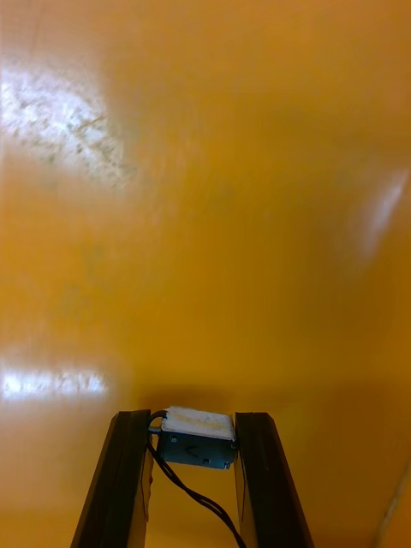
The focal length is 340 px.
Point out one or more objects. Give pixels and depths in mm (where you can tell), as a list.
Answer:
- black cable (199, 498)
- orange bin floor (215, 215): 95 mm

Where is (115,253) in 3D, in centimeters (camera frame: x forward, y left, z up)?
(9.6, 2.3, 0.4)

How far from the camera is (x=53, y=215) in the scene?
0.303 ft

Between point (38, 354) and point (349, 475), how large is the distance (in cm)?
12.0

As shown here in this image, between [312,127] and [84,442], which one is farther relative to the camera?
[84,442]

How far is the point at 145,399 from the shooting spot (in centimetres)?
11.0

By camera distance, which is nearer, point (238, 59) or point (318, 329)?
point (238, 59)

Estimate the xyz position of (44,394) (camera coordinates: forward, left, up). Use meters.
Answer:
(0.108, 0.049, -0.041)

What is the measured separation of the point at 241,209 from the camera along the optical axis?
0.10 meters

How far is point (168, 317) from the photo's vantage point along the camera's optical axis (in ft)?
0.34

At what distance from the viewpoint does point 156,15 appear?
8.1 cm

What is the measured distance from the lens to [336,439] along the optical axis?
12.0 cm

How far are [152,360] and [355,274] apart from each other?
0.224ft

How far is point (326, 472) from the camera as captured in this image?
124mm

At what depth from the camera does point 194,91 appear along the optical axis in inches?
3.38

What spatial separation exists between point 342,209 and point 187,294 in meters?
0.05

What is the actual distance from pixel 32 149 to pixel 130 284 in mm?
45
